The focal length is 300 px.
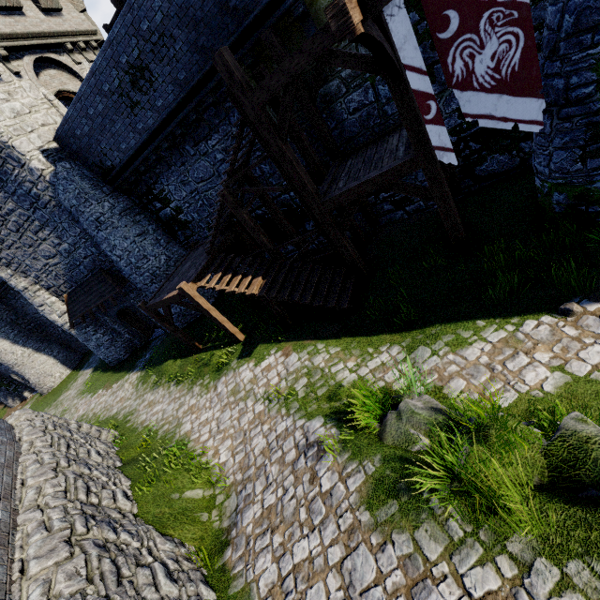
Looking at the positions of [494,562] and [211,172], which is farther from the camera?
[211,172]

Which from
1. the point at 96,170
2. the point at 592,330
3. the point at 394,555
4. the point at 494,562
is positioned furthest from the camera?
the point at 96,170

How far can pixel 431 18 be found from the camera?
4172 millimetres

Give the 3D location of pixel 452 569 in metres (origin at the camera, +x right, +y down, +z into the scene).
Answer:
(1.65, 2.92, 3.25)

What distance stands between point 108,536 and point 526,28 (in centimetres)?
1002

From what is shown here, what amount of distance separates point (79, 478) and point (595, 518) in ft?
29.0

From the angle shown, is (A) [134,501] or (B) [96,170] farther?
(B) [96,170]

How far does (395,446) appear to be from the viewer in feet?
15.9

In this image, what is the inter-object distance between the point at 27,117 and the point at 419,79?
16482mm

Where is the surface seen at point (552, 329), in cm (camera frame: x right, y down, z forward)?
(449, 53, 534)

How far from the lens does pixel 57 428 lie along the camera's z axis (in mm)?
9555

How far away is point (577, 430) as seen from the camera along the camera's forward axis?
3.43 m

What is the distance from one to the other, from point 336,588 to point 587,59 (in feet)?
29.5

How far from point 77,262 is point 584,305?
2039 cm

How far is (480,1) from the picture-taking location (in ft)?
13.0

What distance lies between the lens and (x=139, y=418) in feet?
42.4

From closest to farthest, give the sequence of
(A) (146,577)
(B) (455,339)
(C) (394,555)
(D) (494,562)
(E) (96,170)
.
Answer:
(D) (494,562)
(C) (394,555)
(A) (146,577)
(B) (455,339)
(E) (96,170)

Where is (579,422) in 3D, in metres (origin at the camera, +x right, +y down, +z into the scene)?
(3.24, 1.42, 3.48)

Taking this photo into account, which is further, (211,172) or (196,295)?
(211,172)

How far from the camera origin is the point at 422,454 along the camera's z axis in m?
4.47

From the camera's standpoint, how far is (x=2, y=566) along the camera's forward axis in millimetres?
4164

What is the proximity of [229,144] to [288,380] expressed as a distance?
30.4ft

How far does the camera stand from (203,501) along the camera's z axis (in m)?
7.37
